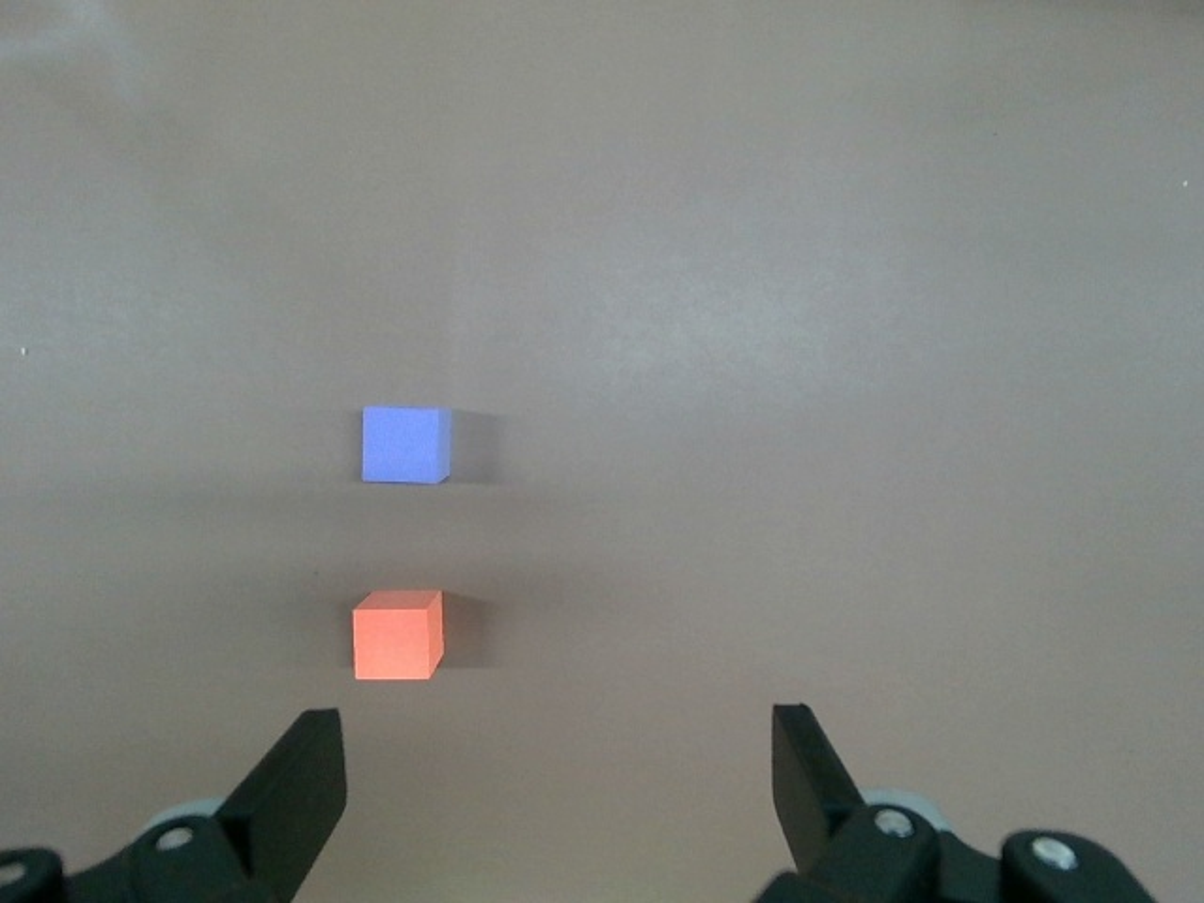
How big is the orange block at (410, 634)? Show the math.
Real size ~ 7.3 cm
Edge pixels: (354, 634), (443, 634)
Size in pixels = 443 - 354 = 89 px
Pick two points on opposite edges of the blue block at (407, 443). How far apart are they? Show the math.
Real size ~ 5.9 cm
Edge pixels: (407, 409), (407, 482)
Size in pixels = 482 - 409 = 73 px
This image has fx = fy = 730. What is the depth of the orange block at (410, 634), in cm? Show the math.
Depth = focal length * real size / size in pixels = 730 * 7.3 / 89 = 59.9 cm
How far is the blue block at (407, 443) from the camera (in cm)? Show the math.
Depth = focal length * real size / size in pixels = 730 * 5.9 / 73 = 59.0 cm
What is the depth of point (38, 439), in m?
0.64
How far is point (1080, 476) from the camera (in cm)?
65.7
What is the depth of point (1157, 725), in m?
0.68
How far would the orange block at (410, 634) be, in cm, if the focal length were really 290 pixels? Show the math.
Depth = focal length * real size / size in pixels = 290 * 7.3 / 89 = 23.8 cm
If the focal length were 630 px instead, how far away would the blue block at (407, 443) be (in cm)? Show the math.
Depth = focal length * real size / size in pixels = 630 * 5.9 / 73 = 50.9 cm
